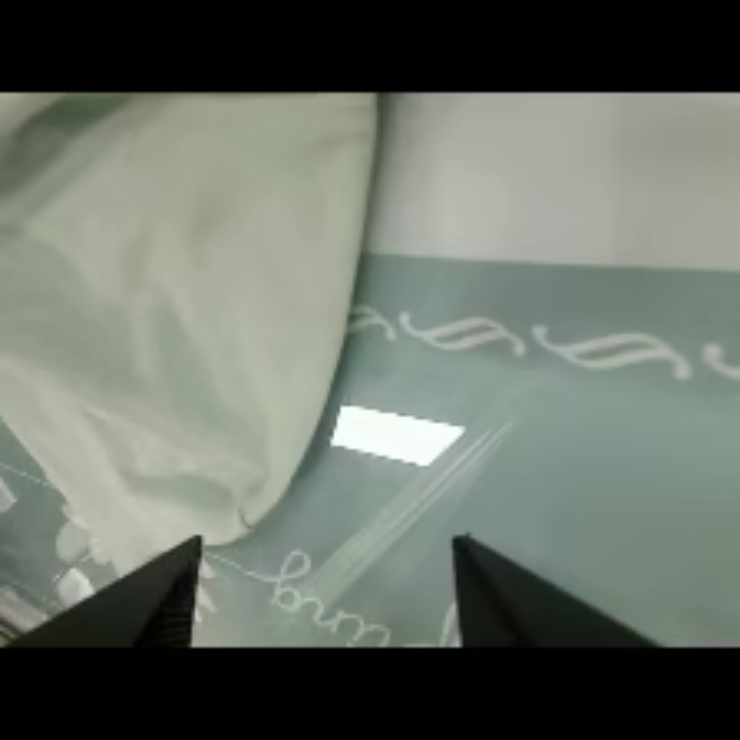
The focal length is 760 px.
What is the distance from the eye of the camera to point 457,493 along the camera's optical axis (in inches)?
8.73

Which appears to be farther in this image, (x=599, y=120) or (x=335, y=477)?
(x=335, y=477)

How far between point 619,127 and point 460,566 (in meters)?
0.104

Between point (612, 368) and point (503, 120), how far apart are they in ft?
0.195

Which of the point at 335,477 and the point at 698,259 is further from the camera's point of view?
the point at 335,477

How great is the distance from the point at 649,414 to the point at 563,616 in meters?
0.054

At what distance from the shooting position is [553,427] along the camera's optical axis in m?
0.189

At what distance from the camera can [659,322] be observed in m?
0.160

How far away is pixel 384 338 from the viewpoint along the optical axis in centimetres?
21.0

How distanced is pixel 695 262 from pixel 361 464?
0.394ft

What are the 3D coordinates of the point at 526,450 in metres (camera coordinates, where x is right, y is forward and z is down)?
(0.054, 0.198, 0.010)

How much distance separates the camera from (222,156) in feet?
0.697

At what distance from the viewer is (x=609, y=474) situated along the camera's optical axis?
0.185 meters

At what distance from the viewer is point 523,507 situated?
0.208 meters

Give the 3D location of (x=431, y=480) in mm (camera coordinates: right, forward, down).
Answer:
(33, 226, 21)

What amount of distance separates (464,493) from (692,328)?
84 millimetres

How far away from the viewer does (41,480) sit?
1.395 feet

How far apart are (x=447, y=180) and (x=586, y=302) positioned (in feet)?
0.139

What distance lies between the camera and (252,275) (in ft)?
0.753

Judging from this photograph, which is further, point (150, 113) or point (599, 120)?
point (150, 113)

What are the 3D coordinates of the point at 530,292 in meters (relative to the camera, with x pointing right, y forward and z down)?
(0.048, 0.175, -0.028)
